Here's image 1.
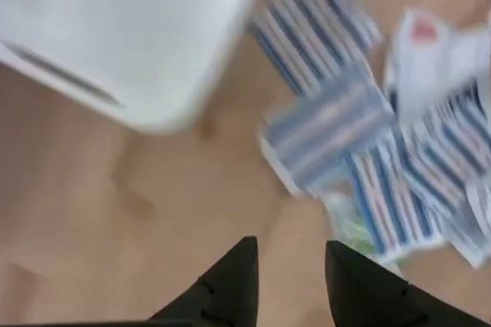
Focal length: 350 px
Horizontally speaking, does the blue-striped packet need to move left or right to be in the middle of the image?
Left.
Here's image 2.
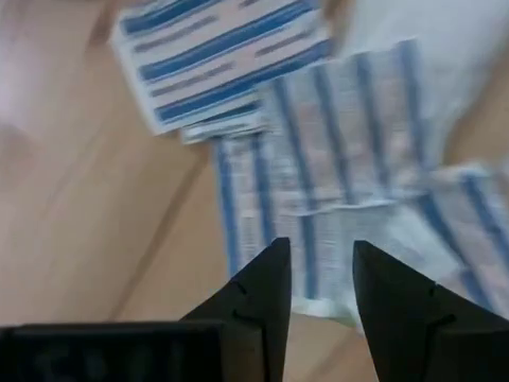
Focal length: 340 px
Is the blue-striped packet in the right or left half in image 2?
Right.
